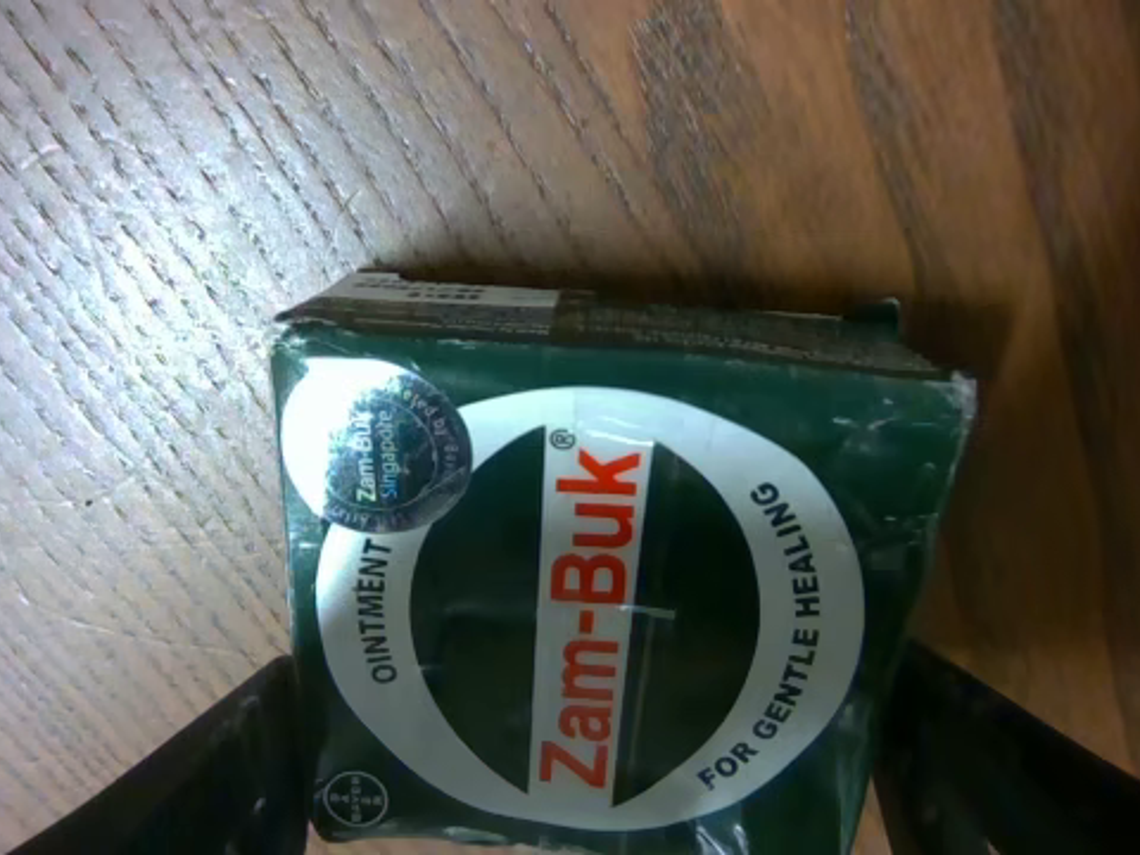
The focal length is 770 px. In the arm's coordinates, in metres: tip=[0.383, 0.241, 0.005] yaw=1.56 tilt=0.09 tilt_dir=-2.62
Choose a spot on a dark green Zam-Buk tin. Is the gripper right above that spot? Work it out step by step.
Dark green Zam-Buk tin: pixel (613, 490)
Where the gripper would land: (561, 707)
Offset right in the image ~ 0.006 m
Offset up in the image ~ 0.036 m
Image right, in the arm's axes = (cos(yaw), sin(yaw)) = (cos(1.56), sin(1.56)) = (0.011, 1.000)
Image up, in the arm's axes = (-sin(yaw), cos(yaw)) = (-1.000, 0.011)
Move = offset right * image right + offset up * image up = 0.006 * (0.011, 1.000) + 0.036 * (-1.000, 0.011) = (-0.036, 0.006) m
Target = tip + move = (0.383, 0.241) + (-0.036, 0.006) = (0.347, 0.247) m
Distance to move = sqrt((-0.036)**2 + 0.006**2) = 0.036 m
Lined up (within 0.02 m)? 0.036 >= 0.02, so no
